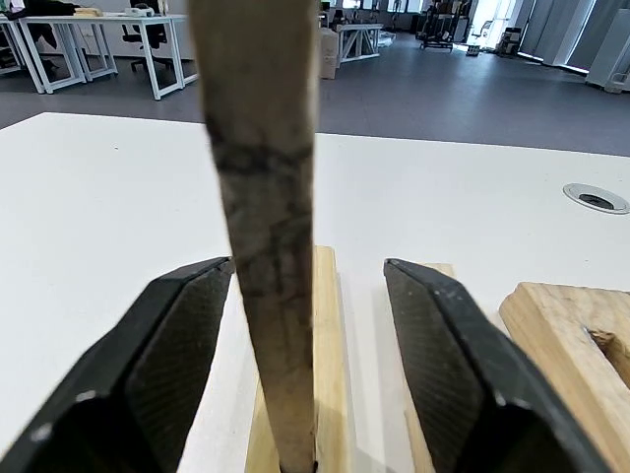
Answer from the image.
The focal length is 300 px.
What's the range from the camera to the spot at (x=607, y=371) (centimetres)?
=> 12.5 centimetres
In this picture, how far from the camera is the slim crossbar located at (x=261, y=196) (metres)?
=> 0.046 metres
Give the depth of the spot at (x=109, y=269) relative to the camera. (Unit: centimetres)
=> 21.8 centimetres
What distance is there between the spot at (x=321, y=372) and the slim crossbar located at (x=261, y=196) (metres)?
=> 0.112 metres
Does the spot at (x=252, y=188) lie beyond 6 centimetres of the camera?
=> no
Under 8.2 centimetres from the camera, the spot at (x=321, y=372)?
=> no
